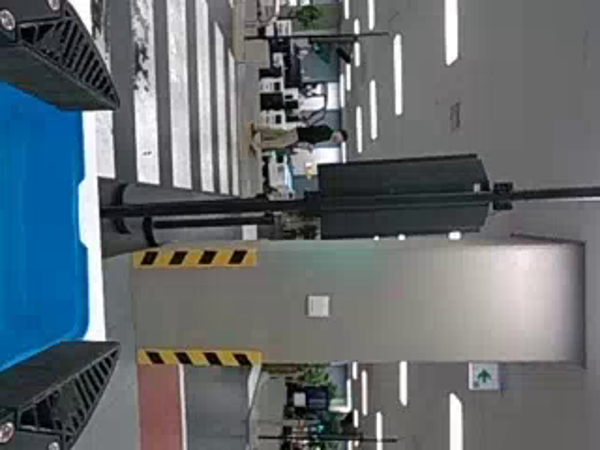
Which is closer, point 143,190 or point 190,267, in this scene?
point 190,267

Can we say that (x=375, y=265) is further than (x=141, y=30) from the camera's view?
No

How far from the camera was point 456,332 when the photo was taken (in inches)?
98.40

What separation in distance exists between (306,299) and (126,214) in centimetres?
121.4

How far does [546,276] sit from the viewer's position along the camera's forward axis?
2.471m

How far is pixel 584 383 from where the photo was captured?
248.7cm

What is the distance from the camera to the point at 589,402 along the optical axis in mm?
2440

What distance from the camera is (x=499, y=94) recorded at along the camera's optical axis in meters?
3.490

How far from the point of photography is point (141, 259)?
2.501m

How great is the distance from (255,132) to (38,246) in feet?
25.728

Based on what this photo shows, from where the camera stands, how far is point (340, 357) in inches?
99.08

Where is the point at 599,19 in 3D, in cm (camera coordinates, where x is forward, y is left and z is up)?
(231.2, -160.7, 111.1)

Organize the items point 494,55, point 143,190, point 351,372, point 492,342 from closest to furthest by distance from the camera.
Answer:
point 492,342
point 143,190
point 494,55
point 351,372

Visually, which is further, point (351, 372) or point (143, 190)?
point (351, 372)

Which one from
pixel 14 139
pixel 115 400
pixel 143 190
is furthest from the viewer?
pixel 143 190

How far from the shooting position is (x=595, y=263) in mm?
2380

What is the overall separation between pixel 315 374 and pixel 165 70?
666.5 cm

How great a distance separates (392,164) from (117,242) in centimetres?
163.2

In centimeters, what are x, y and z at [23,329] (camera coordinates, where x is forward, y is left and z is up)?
(46.8, 33.6, -12.7)

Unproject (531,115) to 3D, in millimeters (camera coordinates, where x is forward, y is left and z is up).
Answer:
(3000, -1635, 781)

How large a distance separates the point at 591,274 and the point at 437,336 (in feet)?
2.974

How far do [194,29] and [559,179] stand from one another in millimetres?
3529

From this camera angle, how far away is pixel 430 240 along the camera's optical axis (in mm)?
2723
